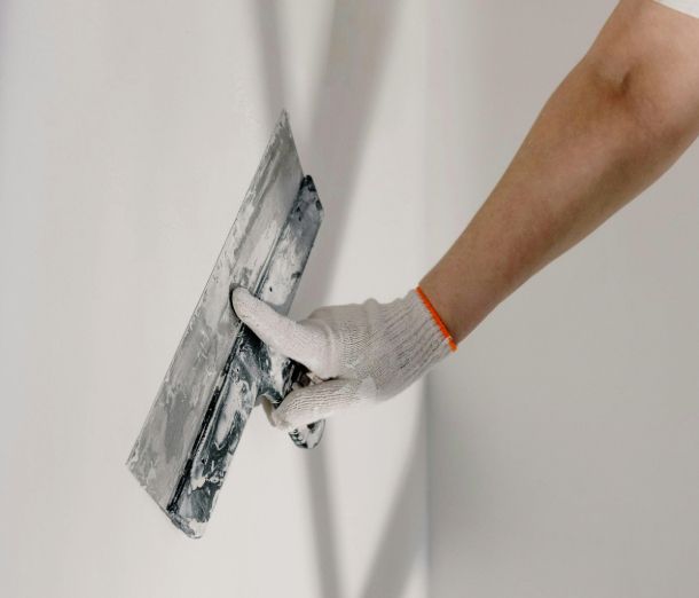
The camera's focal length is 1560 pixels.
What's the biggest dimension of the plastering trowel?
36 cm
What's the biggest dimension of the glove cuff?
7 cm
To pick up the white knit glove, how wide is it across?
9 cm
